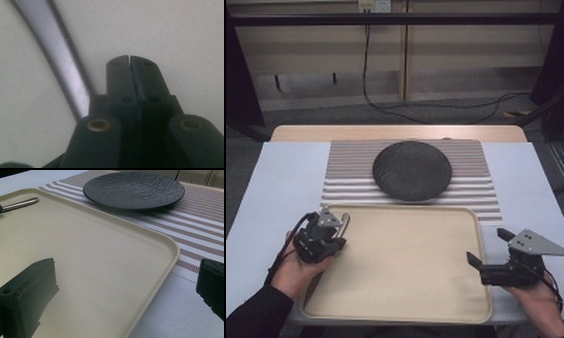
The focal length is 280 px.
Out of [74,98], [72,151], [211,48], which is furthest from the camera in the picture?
[211,48]

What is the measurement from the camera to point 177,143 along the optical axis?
0.066m

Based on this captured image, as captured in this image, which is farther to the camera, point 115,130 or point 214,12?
point 214,12

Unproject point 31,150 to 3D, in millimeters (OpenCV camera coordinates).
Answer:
(-31, 26, 111)

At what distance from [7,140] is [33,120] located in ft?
0.041

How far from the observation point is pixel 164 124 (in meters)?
0.079

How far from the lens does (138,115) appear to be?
0.078 metres

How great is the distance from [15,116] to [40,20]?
0.139ft

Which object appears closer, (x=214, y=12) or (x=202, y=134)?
(x=202, y=134)

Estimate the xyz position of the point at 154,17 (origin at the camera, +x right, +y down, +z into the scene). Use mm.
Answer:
(19, -31, 128)

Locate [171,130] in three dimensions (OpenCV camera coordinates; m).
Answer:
(0.014, 0.011, 0.071)

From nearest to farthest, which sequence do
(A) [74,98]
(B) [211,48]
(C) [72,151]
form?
(C) [72,151]
(A) [74,98]
(B) [211,48]

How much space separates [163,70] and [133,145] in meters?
0.052

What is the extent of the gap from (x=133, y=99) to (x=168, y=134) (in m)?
0.014

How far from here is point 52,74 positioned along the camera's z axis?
11.9 centimetres

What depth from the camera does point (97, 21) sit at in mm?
126

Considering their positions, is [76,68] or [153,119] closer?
[153,119]

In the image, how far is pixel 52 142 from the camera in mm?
113

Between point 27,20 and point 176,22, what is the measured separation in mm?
67

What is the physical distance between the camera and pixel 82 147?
63mm

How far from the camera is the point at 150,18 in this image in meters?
0.128

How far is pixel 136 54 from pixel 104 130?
0.200 ft

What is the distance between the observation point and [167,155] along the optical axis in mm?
73
